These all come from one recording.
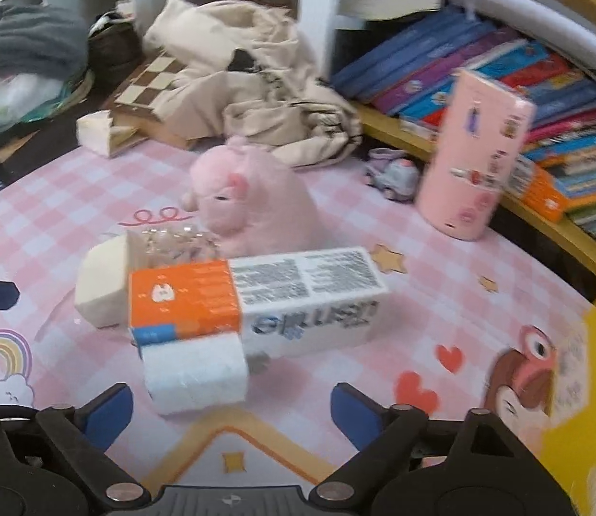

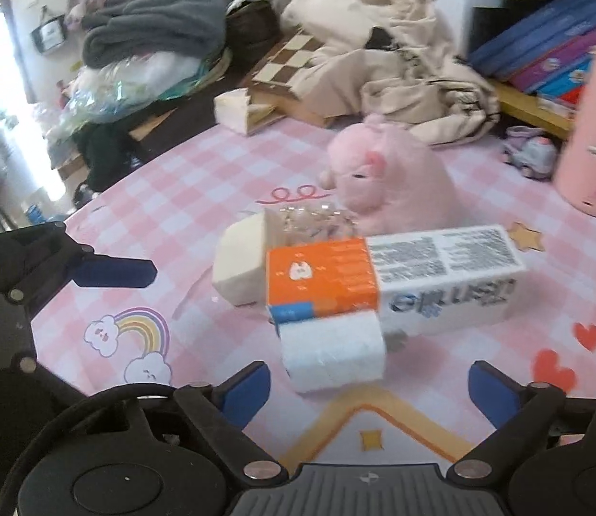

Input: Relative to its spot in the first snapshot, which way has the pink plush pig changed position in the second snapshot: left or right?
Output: right
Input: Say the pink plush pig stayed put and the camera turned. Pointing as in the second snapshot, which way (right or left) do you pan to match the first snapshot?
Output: right
